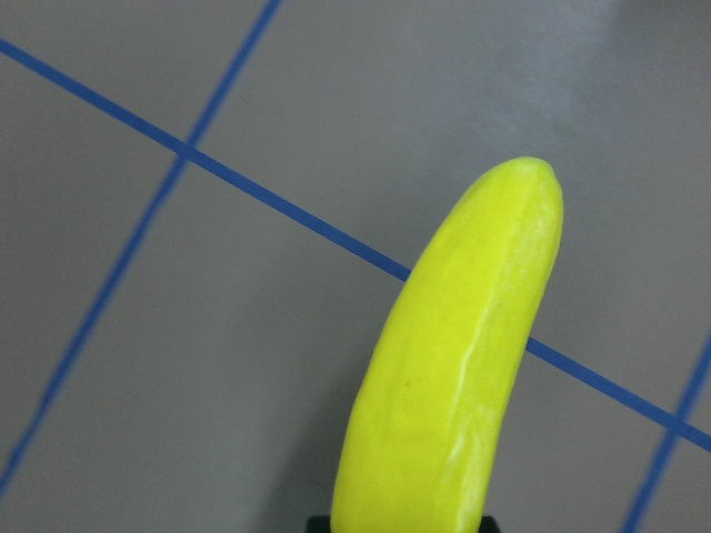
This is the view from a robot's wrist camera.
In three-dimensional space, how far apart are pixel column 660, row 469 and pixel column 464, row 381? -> 31.0cm
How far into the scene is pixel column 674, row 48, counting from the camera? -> 39.4cm
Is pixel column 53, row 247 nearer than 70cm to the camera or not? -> yep
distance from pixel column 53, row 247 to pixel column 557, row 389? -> 38.9cm
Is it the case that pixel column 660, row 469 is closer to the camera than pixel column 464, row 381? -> nope
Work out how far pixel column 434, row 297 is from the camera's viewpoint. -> 16.0cm
